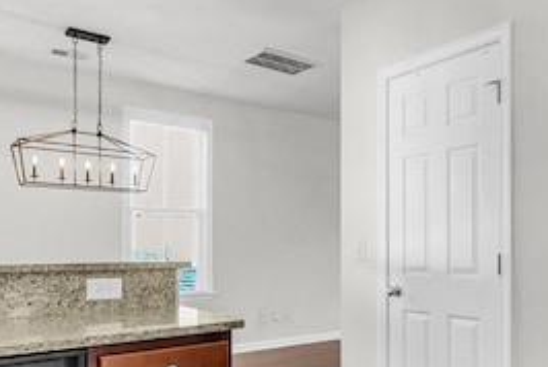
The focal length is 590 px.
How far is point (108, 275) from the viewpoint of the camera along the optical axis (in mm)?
2504

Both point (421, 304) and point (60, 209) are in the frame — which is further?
point (60, 209)

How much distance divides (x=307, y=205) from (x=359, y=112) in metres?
4.05

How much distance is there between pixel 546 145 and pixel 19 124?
485cm

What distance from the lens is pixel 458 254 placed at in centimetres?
275

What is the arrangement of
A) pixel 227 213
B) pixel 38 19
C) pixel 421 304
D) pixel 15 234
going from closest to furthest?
pixel 421 304, pixel 38 19, pixel 15 234, pixel 227 213

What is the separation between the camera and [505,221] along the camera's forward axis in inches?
98.1

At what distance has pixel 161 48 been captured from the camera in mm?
5395

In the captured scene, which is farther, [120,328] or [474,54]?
[474,54]

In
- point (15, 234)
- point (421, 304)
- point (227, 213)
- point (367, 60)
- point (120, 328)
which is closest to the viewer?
point (120, 328)

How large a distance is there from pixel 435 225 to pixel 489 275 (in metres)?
0.42

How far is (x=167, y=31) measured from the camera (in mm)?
4996

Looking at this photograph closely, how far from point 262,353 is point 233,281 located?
88 cm

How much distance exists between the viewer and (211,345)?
209 centimetres

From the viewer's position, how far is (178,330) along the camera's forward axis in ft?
6.60

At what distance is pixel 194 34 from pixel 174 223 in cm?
232

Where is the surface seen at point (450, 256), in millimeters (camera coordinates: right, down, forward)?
(872, 360, 2799)

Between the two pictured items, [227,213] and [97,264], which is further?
[227,213]

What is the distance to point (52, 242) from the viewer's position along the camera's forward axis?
5.91m

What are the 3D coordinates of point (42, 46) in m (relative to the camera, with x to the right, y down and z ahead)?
(-1.83, -1.08, 5.47)

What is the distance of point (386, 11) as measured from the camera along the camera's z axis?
3.37 m

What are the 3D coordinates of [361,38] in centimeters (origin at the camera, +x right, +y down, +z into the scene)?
(53, -83, 353)

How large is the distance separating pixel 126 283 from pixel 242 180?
451 centimetres
